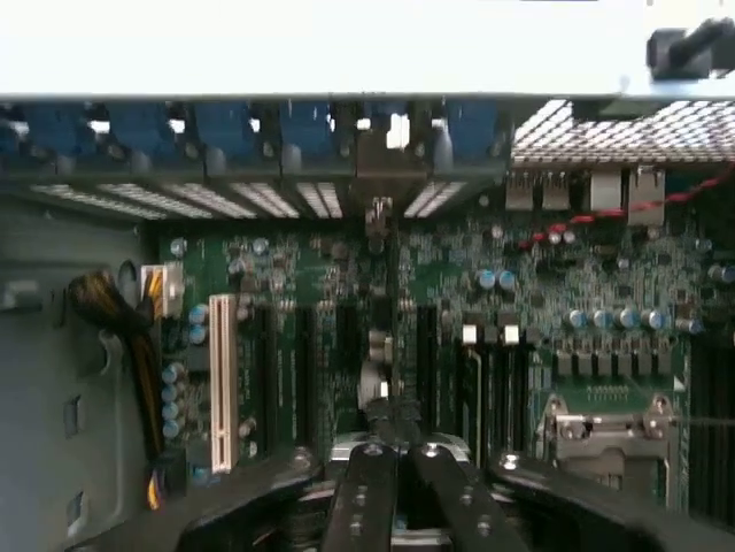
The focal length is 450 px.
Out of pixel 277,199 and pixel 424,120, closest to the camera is pixel 424,120.
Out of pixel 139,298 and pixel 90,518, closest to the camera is pixel 90,518.
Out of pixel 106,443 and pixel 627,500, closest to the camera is pixel 627,500.
